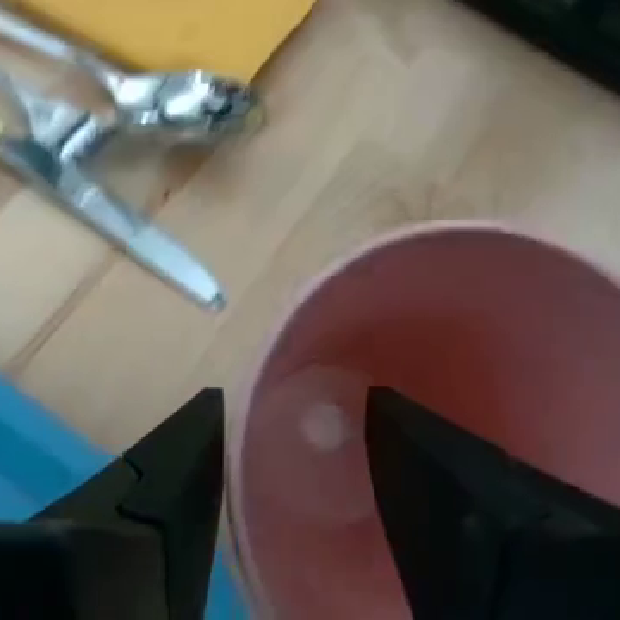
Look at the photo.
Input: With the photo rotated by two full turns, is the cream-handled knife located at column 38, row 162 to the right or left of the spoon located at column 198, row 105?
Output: left
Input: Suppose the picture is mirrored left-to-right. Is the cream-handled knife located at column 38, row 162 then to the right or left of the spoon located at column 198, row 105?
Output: right
